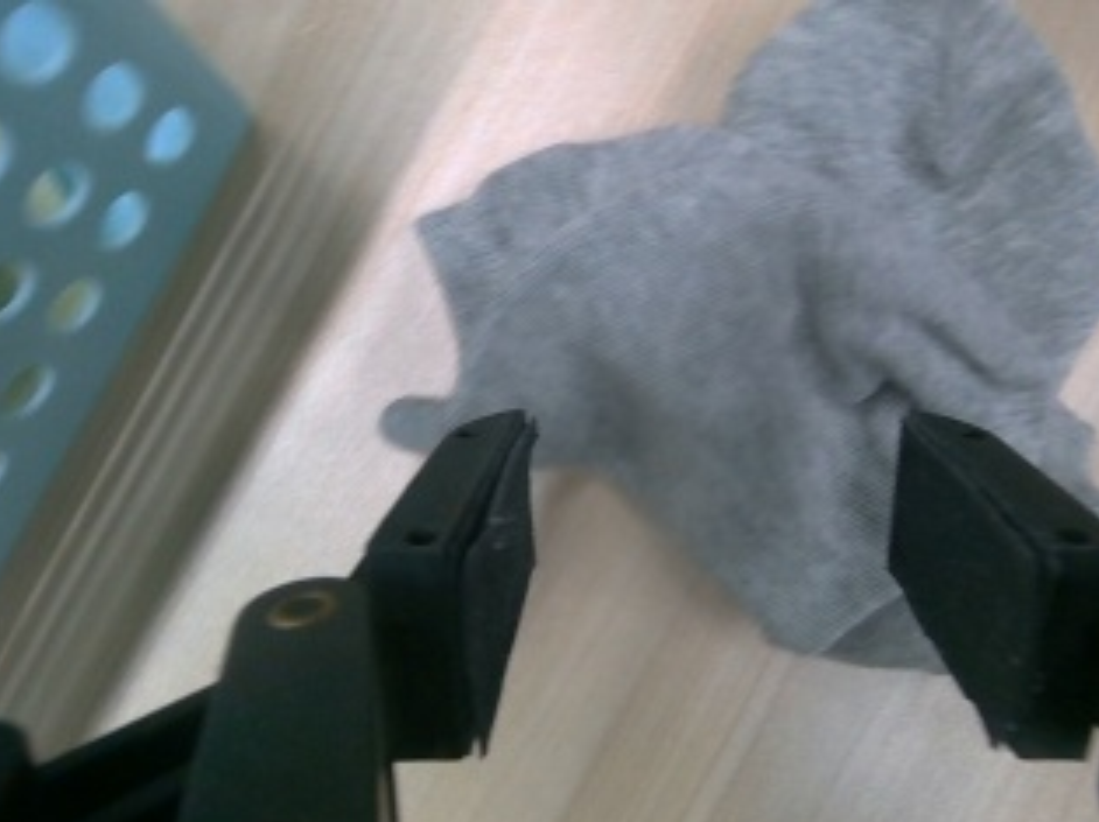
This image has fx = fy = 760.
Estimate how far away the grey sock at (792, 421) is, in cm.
11.8
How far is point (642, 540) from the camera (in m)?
0.149
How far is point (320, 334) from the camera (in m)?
0.141
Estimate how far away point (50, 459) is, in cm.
13.0
